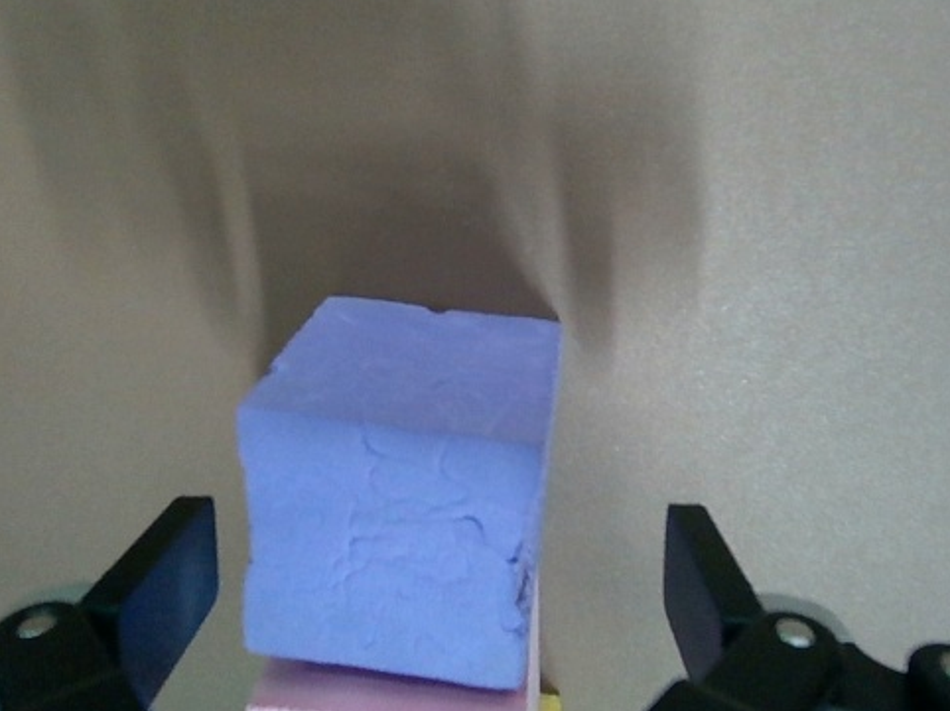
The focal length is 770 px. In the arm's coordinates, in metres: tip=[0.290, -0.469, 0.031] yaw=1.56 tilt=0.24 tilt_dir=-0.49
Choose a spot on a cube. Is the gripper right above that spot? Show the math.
Cube: pixel (401, 518)
Going straight down, the gripper lands at: (443, 543)
Offset right in the picture ≈ -0.004 m
Offset up in the picture ≈ 0.018 m
Picture right, in the arm's axes = (cos(yaw), sin(yaw)) = (cos(1.56), sin(1.56)) = (0.011, 1.000)
Picture up, in the arm's axes = (-sin(yaw), cos(yaw)) = (-1.000, 0.011)
Move = offset right * picture right + offset up * picture up = -0.004 * (0.011, 1.000) + 0.018 * (-1.000, 0.011) = (-0.018, -0.004) m
Target = tip + move = (0.290, -0.469) + (-0.018, -0.004) = (0.272, -0.473) m
Length of the move = sqrt((-0.018)^2 + (-0.004)^2) = 0.018 m
Lined up (within 0.02 m)? 0.018 < 0.02, so yes
